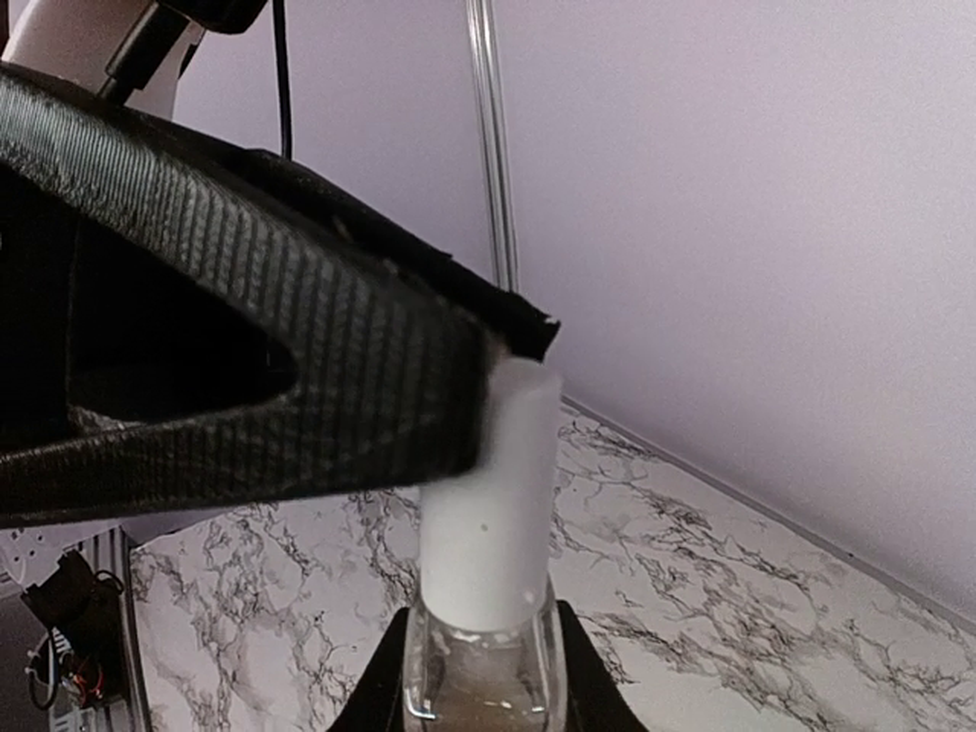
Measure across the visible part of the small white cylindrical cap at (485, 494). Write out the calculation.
Real size ~ 1.6 cm
Edge pixels: (421, 490), (552, 499)
Size in the image = sqrt((552 - 421)**2 + (499 - 490)**2) = 131 px
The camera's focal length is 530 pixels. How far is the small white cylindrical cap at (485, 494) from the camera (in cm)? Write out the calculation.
Distance = focal length * real size / size in the image = 530 * 1.6 / 131 = 6.5 cm
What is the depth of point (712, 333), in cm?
59.5
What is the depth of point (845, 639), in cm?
37.9
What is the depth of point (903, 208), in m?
0.35
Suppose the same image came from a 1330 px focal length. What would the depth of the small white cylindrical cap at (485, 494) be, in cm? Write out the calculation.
Distance = focal length * real size / size in the image = 1330 * 1.6 / 131 = 16.2 cm
